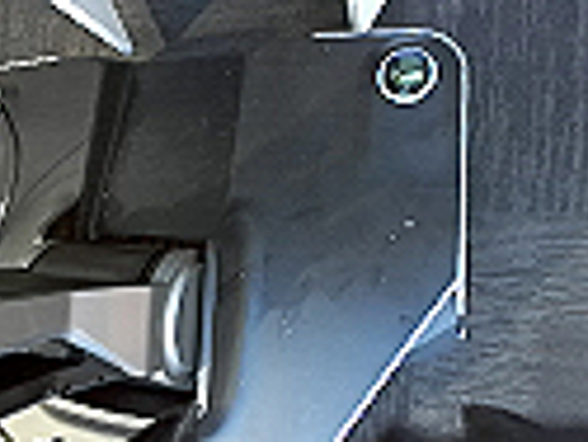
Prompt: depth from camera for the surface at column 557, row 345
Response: approx. 64.0 cm

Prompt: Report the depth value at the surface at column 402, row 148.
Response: approx. 42.2 cm

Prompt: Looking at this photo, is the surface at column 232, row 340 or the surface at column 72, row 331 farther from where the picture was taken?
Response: the surface at column 232, row 340

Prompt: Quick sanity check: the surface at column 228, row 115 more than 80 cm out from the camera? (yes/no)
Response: no

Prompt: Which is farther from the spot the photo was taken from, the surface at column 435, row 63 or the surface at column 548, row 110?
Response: the surface at column 548, row 110

